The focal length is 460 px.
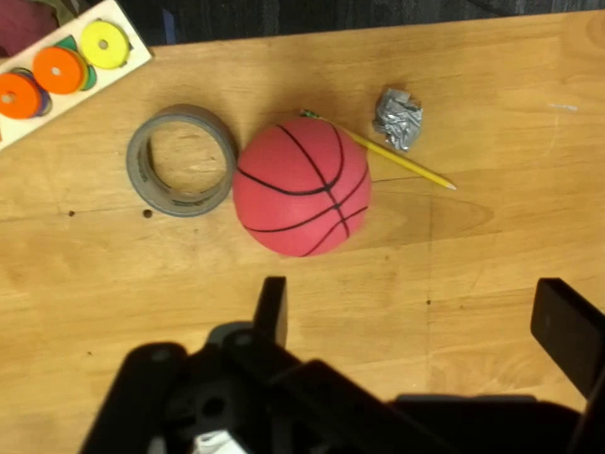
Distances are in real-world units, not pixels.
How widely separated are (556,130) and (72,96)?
0.461 metres

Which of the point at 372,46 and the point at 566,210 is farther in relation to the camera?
the point at 566,210

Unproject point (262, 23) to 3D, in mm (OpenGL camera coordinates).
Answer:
(-102, 523, -1200)

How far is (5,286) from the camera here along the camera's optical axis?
1.571 ft

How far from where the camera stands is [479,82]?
1.442 ft

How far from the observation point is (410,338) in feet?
1.791

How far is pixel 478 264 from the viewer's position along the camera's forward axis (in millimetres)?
516

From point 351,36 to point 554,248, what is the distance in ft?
1.079

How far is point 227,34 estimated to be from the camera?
1.206 metres

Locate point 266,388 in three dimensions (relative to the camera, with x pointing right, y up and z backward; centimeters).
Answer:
(-0.7, -3.3, -9.6)

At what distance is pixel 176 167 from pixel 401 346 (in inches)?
12.93

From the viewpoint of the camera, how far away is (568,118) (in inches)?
18.14

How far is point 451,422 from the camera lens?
0.088 m

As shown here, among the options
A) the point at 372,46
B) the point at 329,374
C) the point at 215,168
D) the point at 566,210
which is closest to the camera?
the point at 329,374

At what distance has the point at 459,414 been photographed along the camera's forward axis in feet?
0.298

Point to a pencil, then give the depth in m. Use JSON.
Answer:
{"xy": [408, 166], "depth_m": 0.459}

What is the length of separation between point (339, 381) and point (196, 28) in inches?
49.54

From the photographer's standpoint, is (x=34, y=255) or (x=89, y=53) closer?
(x=89, y=53)
